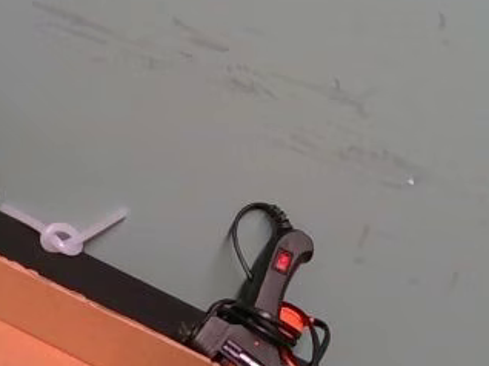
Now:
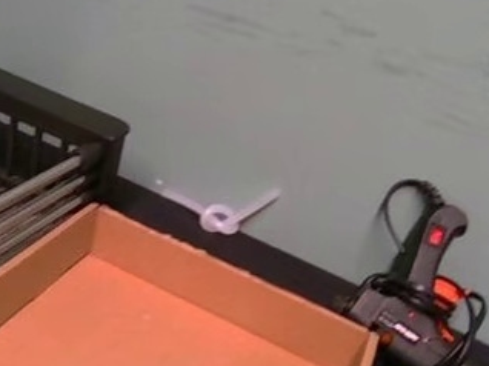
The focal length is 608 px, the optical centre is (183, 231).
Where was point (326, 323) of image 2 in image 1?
[169, 353]
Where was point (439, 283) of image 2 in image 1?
[284, 311]
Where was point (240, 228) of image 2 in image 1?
[84, 249]
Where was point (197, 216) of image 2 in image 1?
[37, 234]
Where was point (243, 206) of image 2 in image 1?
[88, 226]
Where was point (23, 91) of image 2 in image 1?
out of view
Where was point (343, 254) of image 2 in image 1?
[191, 279]
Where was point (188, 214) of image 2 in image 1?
[27, 232]
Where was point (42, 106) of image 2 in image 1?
out of view
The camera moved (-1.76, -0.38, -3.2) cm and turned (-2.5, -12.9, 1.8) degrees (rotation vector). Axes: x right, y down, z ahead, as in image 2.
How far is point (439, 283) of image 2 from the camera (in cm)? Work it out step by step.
Same point in image 1: (284, 311)
Lens distortion: small
Corrected for the turn = (284, 311) rotated by (2.5, 12.9, -1.8) degrees = (434, 283)
Shift in x = 434 - 439 = -5 px, too small to triangulate
Estimated depth ≈ 39.1 cm
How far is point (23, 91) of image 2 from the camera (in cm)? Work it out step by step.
Same point in image 1: out of view, so can't triangulate
Estimated depth ≈ 42.6 cm
